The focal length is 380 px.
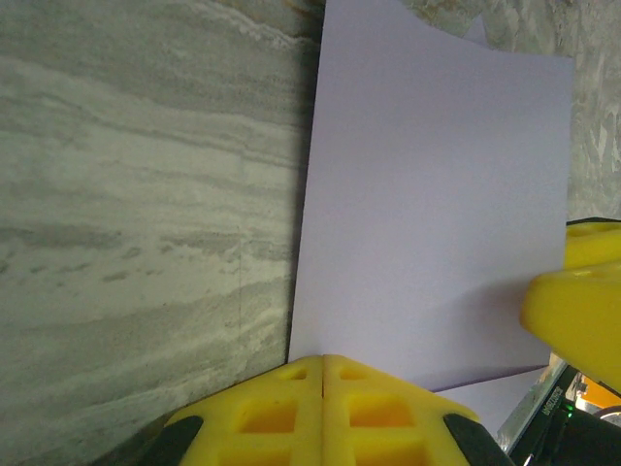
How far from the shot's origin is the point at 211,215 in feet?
0.214

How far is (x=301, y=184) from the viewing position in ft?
0.256

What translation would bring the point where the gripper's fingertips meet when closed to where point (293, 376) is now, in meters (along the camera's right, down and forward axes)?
(-0.006, -0.005, -0.013)

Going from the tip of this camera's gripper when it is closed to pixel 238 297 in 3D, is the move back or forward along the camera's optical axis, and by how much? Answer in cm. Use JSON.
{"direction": "back", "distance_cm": 2.0}

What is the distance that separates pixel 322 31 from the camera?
0.241 ft

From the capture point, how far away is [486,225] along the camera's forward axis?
11.6 cm

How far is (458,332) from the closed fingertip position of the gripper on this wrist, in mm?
50

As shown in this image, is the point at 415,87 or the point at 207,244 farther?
the point at 415,87

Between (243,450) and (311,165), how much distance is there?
0.172 feet

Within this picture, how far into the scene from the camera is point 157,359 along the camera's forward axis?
64 millimetres

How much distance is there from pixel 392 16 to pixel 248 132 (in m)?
0.045

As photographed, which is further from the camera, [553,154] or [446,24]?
[553,154]

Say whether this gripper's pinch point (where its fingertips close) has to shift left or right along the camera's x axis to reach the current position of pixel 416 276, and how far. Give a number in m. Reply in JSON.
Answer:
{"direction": "right", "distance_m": 0.027}

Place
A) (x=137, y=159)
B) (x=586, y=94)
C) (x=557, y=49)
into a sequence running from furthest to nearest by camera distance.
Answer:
1. (x=586, y=94)
2. (x=557, y=49)
3. (x=137, y=159)

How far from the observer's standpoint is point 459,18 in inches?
4.21

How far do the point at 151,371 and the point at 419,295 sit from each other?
72 millimetres

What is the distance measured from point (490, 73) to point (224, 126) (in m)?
0.085

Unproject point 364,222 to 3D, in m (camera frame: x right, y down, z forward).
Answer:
(0.012, -0.003, 0.090)

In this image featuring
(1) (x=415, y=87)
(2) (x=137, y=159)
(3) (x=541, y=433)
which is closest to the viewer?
(2) (x=137, y=159)

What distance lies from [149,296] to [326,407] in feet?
0.115

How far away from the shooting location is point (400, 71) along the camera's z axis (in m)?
0.088

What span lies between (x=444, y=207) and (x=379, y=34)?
0.161ft

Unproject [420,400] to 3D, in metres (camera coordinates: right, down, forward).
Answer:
(0.019, 0.030, 0.068)

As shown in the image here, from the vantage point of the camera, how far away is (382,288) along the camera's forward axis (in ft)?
0.323

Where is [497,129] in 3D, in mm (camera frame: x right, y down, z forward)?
(55, -31, 114)

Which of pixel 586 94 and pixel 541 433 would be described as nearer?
pixel 586 94

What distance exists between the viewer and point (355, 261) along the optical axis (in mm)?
91
